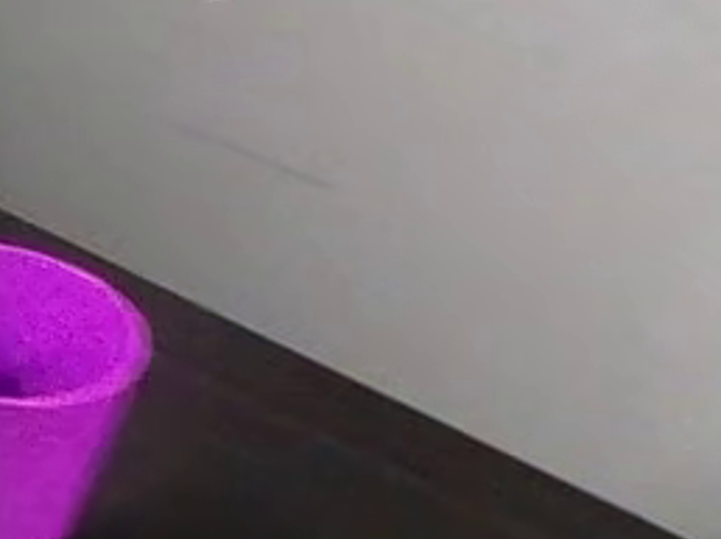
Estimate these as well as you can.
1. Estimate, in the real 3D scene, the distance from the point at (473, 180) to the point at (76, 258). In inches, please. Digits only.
13.3
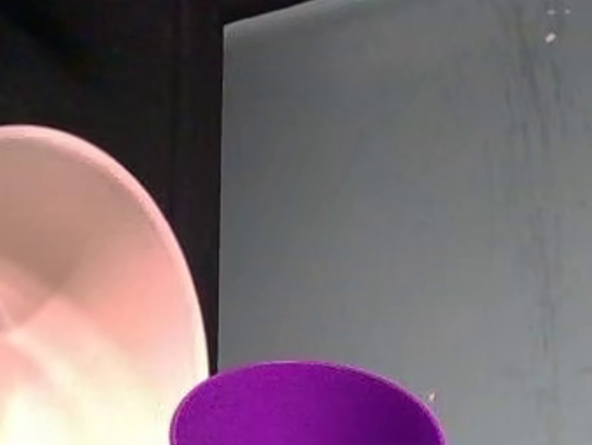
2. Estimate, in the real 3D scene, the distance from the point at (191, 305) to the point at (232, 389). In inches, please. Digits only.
3.3
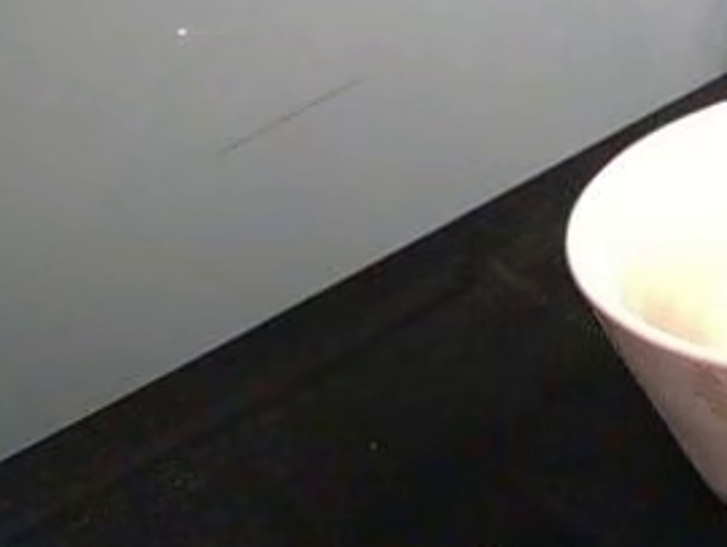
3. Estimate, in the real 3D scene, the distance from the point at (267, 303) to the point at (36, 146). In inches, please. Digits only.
8.7
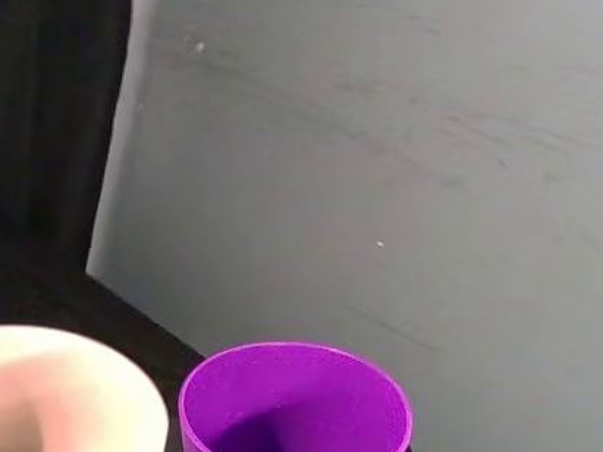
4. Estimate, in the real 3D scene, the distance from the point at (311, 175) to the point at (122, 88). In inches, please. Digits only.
13.3
